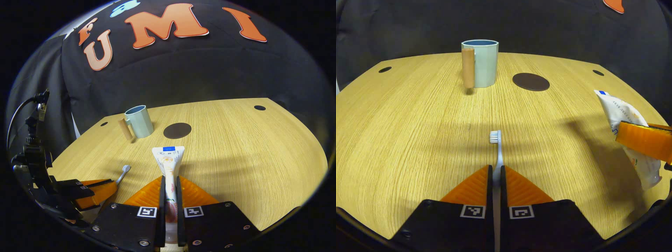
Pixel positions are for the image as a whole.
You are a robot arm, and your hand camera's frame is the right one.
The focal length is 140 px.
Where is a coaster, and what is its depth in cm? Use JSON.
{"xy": [531, 81], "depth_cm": 34.5}
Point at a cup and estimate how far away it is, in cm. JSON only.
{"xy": [482, 62], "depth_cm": 27.6}
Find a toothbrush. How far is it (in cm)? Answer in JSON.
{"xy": [500, 162], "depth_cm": 15.7}
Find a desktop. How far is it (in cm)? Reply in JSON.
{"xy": [397, 122], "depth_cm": 21.6}
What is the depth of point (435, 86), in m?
0.321
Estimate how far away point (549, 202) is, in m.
0.066
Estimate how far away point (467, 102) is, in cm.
27.4
